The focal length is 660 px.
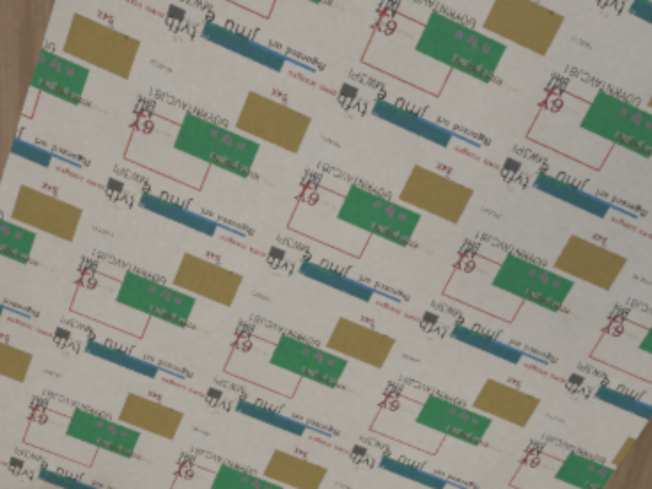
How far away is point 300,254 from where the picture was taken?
194mm

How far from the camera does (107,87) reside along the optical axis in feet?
0.59

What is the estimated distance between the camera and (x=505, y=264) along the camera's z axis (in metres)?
0.20

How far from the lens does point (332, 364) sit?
8.04 inches

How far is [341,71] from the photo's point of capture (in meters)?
0.18

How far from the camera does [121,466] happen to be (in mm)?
212

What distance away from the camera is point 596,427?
0.21 m

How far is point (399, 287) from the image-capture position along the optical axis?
198 mm
